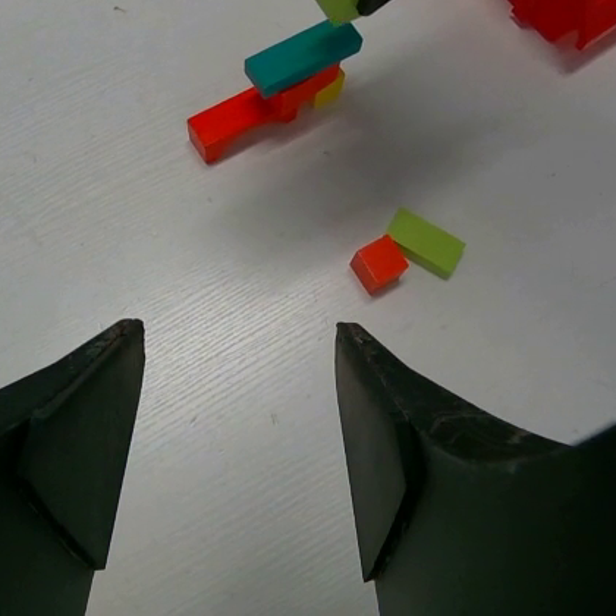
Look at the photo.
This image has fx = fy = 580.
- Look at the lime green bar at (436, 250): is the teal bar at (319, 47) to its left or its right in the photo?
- Left
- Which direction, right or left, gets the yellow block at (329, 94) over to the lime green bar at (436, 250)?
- Right
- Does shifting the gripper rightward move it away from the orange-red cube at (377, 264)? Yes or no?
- No
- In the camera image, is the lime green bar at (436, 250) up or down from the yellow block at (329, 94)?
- Down
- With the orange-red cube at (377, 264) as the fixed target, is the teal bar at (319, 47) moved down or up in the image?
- Down
